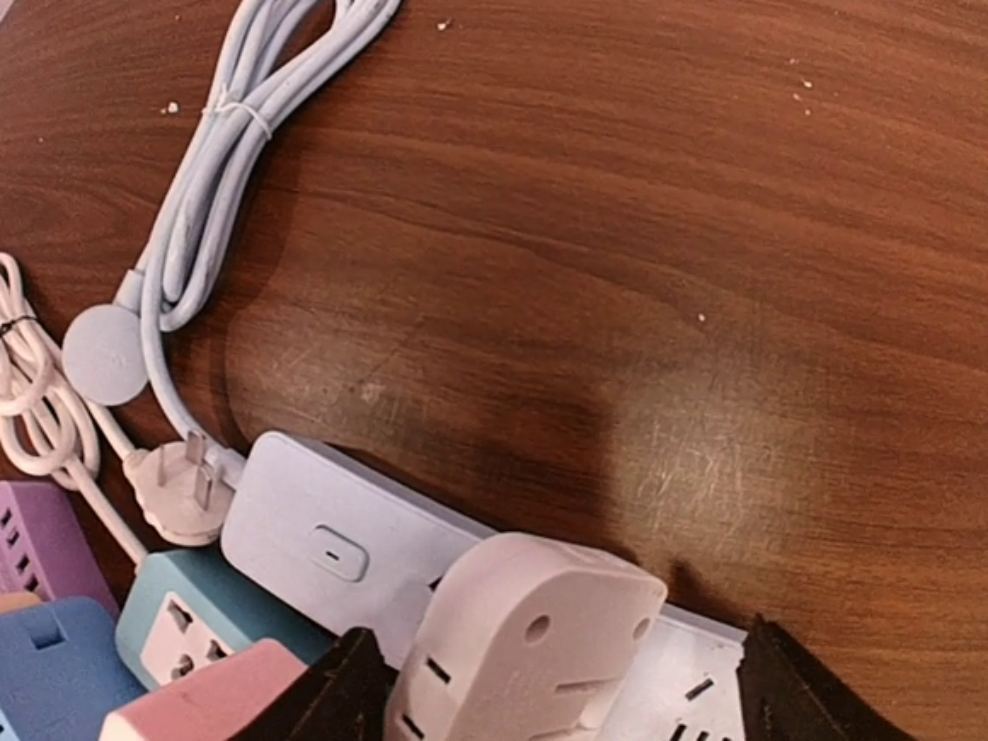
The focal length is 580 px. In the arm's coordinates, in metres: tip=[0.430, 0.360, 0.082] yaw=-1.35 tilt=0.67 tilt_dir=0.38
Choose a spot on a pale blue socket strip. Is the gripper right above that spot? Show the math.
Pale blue socket strip: pixel (326, 535)
Where the gripper would land: (564, 657)
Offset right in the image ≈ -0.068 m
Offset up in the image ≈ 0.018 m
Image right, in the arm's axes = (cos(yaw), sin(yaw)) = (cos(-1.35), sin(-1.35)) = (0.219, -0.976)
Image up, in the arm's axes = (-sin(yaw), cos(yaw)) = (0.976, 0.219)
Move = offset right × image right + offset up × image up = -0.068 × (0.219, -0.976) + 0.018 × (0.976, 0.219) = (0.003, 0.070) m
Target = tip + move = (0.430, 0.360) + (0.003, 0.070) = (0.433, 0.430) m
Length of the move = √(0.003² + 0.070²) = 0.070 m
Lined up (within 0.02 m)? 0.070 ≥ 0.02, so no
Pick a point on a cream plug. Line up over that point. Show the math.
Cream plug: pixel (530, 646)
Where the gripper would land: (564, 657)
Offset right in the image ≈ -0.005 m
Offset up in the image ≈ 0.004 m
Image right, in the arm's axes = (cos(yaw), sin(yaw)) = (cos(-1.35), sin(-1.35)) = (0.219, -0.976)
Image up, in the arm's axes = (-sin(yaw), cos(yaw)) = (0.976, 0.219)
Move = offset right × image right + offset up × image up = -0.005 × (0.219, -0.976) + 0.004 × (0.976, 0.219) = (0.003, 0.006) m
Target = tip + move = (0.430, 0.360) + (0.003, 0.006) = (0.433, 0.366) m
Length of the move = √(0.003² + 0.006²) = 0.007 m
Already lined up (within 0.02 m)? 0.007 < 0.02, so yes
